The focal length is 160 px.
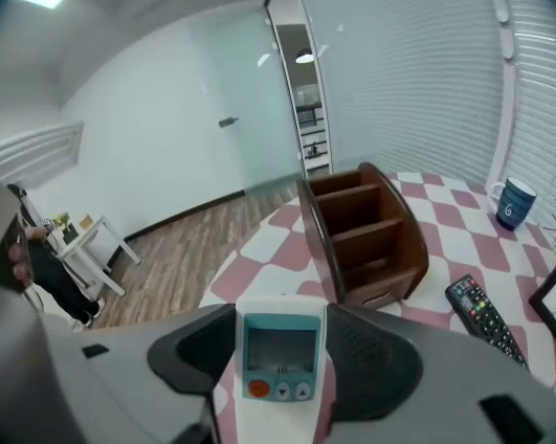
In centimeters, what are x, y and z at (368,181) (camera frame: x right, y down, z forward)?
(12.0, -5.5, 19.4)

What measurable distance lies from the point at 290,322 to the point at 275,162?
2225 mm

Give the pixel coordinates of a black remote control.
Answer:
(485,316)

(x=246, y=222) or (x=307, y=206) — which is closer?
(x=307, y=206)

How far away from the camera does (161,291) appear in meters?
1.227

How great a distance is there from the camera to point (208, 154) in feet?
6.176

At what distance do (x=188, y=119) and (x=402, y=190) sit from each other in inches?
86.59

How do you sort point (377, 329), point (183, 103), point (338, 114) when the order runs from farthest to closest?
point (183, 103) → point (338, 114) → point (377, 329)

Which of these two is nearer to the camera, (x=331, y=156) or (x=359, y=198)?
(x=359, y=198)

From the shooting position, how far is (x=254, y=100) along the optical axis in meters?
1.635

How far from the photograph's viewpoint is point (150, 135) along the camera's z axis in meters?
1.573

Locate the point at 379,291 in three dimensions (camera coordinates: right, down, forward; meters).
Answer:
(0.102, 0.069, 0.134)

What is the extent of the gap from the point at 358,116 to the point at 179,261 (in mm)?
1966

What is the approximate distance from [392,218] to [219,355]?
0.206 m

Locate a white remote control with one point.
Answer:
(279, 375)

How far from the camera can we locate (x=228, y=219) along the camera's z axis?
193.1 centimetres

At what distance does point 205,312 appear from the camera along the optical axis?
0.069 meters

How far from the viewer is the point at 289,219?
0.347 m

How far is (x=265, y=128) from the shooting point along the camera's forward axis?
6.051 ft

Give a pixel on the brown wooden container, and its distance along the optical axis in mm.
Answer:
[365,234], 149 mm
